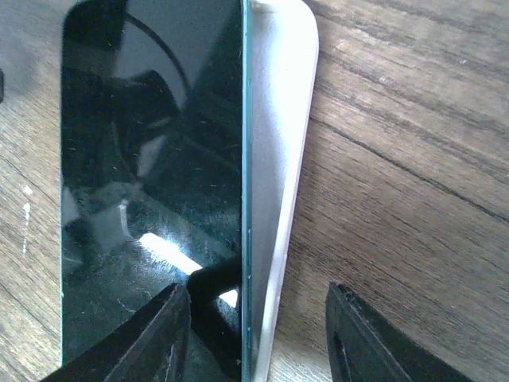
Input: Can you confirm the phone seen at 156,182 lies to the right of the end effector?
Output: no
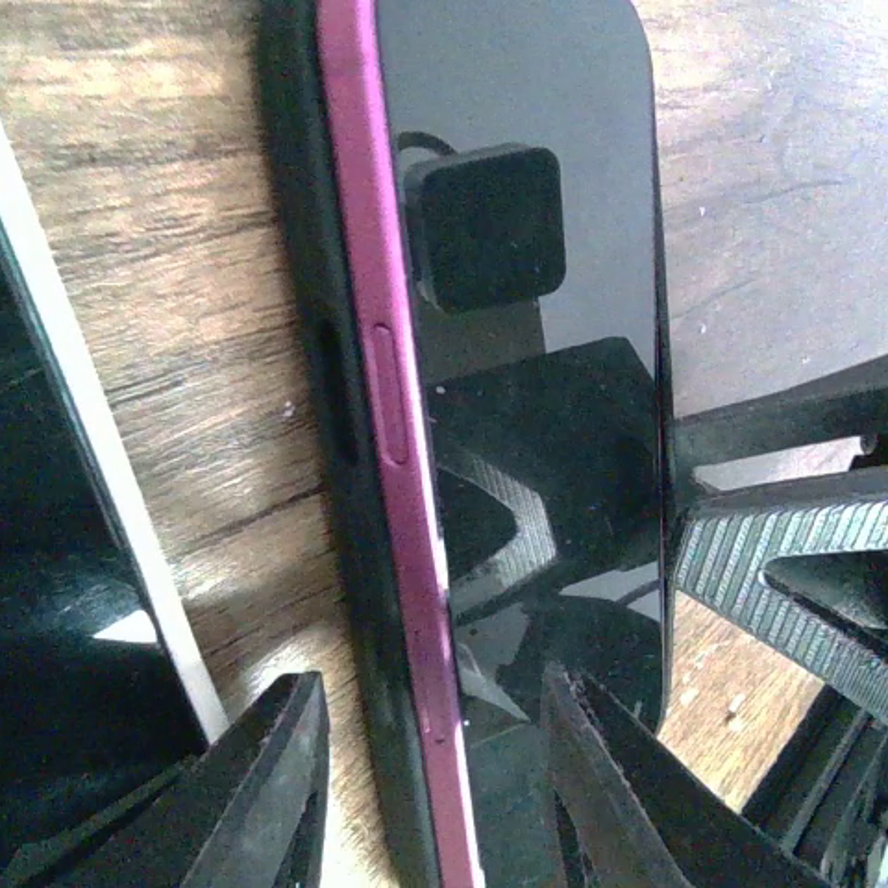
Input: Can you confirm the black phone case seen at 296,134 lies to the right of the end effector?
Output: no
